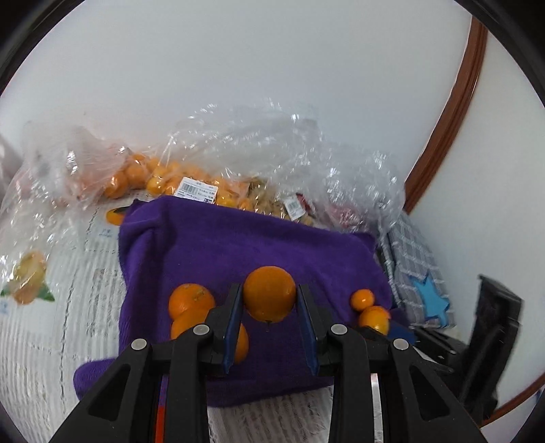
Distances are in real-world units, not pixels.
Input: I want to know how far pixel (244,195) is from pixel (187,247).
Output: That's roughly 125 mm.
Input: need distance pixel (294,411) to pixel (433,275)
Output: Estimated: 464 mm.
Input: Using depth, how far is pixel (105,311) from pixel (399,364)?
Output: Approximately 213 mm.
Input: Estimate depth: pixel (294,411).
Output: It's about 140 mm away.
